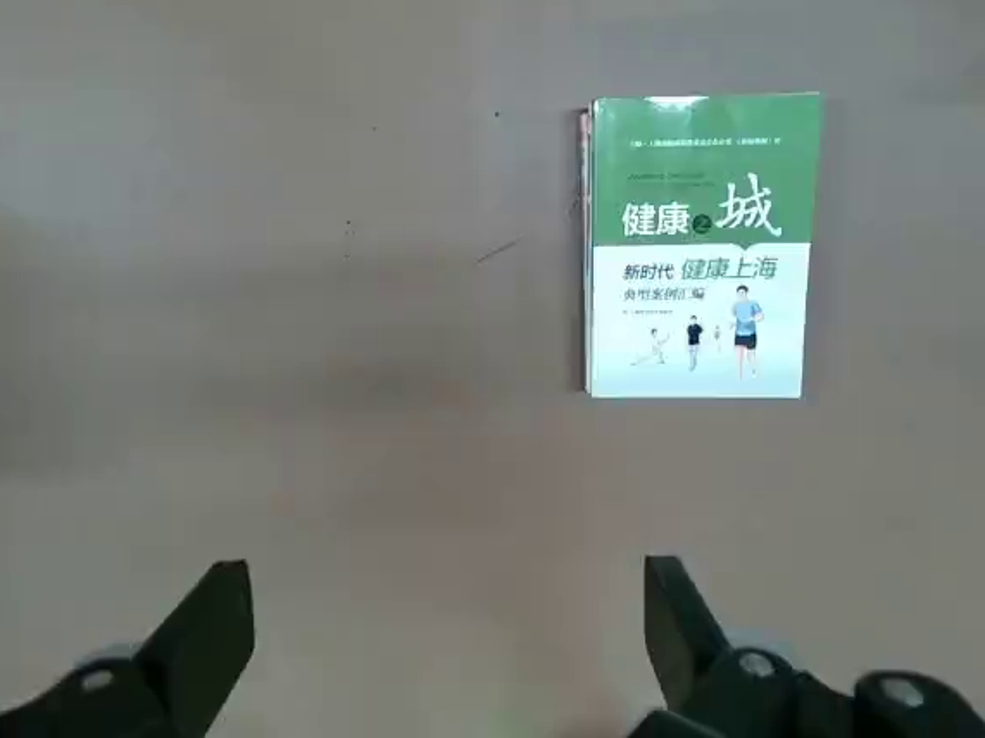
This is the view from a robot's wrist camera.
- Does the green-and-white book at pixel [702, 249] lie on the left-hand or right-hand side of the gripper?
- right
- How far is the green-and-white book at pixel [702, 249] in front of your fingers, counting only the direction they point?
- roughly 15.1 in
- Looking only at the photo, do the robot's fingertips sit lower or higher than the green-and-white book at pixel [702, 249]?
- lower
